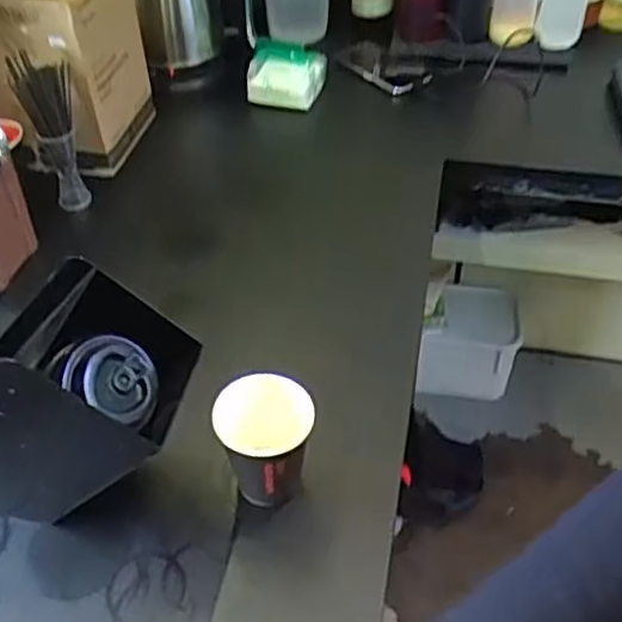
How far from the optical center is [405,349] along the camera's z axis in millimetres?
1493

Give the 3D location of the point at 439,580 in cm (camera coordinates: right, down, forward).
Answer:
(25.8, 54.2, 153.5)

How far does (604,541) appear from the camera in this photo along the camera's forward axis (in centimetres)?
38.9

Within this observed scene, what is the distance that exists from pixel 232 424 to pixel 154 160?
2.424ft

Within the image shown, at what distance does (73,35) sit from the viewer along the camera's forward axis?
803 mm

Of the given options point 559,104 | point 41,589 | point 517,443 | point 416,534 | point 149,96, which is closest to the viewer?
point 41,589

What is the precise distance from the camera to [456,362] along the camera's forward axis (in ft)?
5.854

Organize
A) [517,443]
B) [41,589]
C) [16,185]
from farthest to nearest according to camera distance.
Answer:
[517,443] → [16,185] → [41,589]

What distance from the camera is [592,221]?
46.79 inches

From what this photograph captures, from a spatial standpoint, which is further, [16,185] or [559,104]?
[559,104]

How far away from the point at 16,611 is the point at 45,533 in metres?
0.066

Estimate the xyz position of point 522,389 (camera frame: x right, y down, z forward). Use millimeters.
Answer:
(519, 192, 1853)

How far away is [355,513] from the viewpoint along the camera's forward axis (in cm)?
69.2

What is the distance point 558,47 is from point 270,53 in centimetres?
48.7

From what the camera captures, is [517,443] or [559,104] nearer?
[559,104]

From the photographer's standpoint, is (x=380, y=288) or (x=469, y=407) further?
(x=469, y=407)

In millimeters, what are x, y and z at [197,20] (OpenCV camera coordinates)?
(-170, -435, 1071)

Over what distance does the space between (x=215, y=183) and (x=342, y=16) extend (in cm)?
35.3

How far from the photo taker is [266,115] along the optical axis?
1086 mm

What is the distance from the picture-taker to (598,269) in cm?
122.6

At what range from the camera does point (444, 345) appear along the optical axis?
1757mm

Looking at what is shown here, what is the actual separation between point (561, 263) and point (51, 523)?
0.905m

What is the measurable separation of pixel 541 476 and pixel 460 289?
0.476 meters
